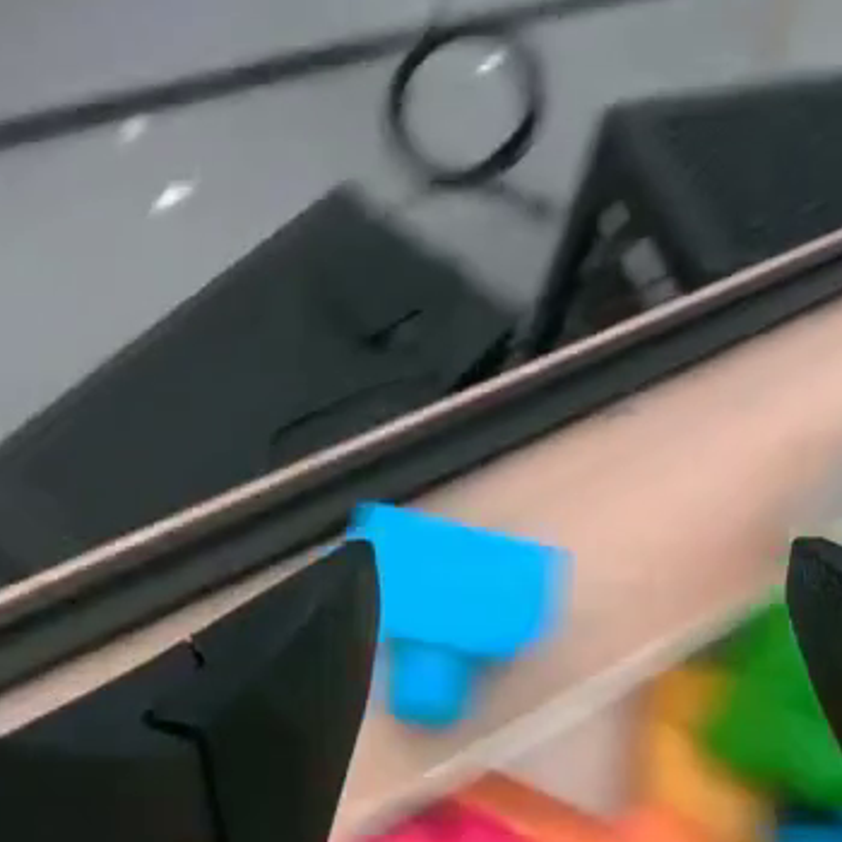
Centering the claw on the blue block located at (470, 580) means moving it 2.1cm to the left and 6.5cm down.
From the lens, the blue block located at (470, 580) is about 22.9cm away.
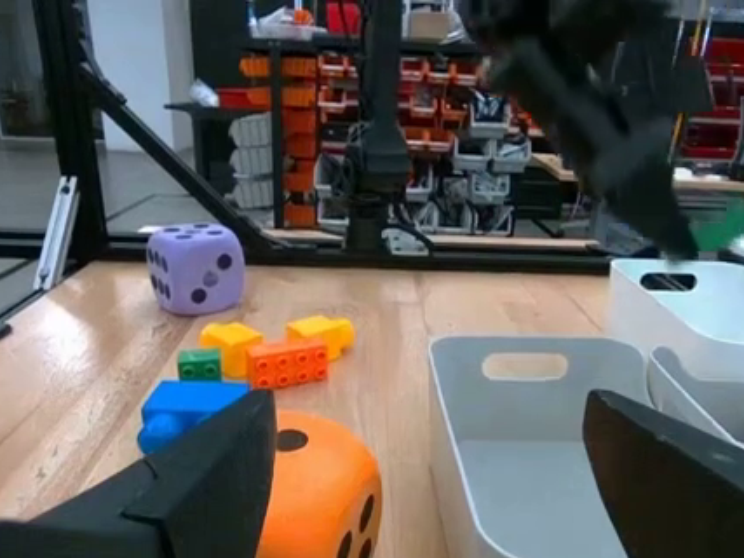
Centering the claw on the white bin located at (504, 504) means moving it 6.2cm to the right and 16.6cm down.
From the lens, the white bin located at (504, 504) is about 33.4cm away.
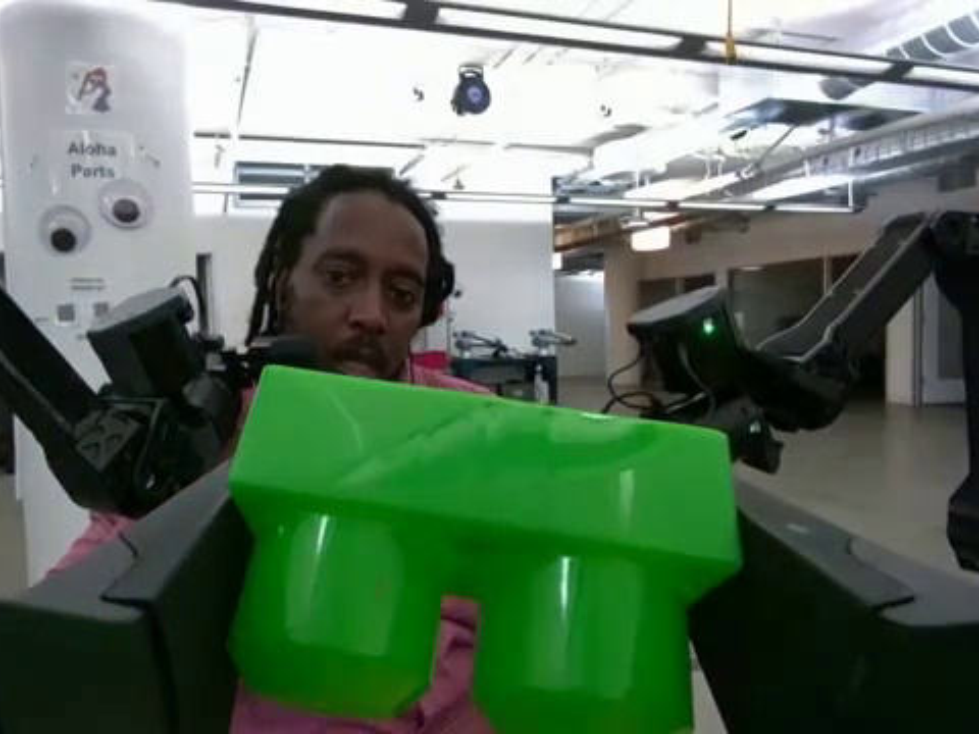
From the lens, the green block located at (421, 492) is about 7.9cm away.
